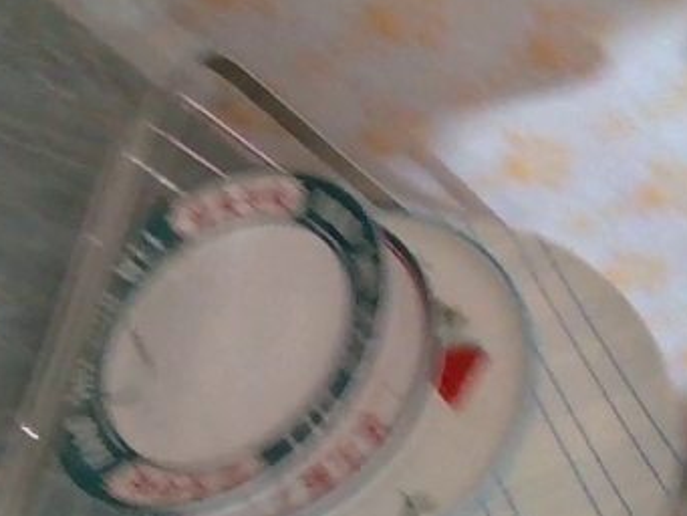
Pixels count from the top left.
- By what amount is the spot at <166, 97> deeper than the spot at <325, 355> in cm? Number only.
= 12
- is the spot at <107, 216> behind the spot at <232, 432> depth-wise
= Yep.
- Determine the additional camera distance of the spot at <667, 329> over the spot at <601, 428>. Report lengths in cm. Number only.
= 27
- How far into the scene is the spot at <35, 154>, counting from the camera in cm? Number only.
= 44
- Determine the distance from the spot at <667, 329> to the spot at <107, 216>. Report lengths in cm. Number only.
= 47
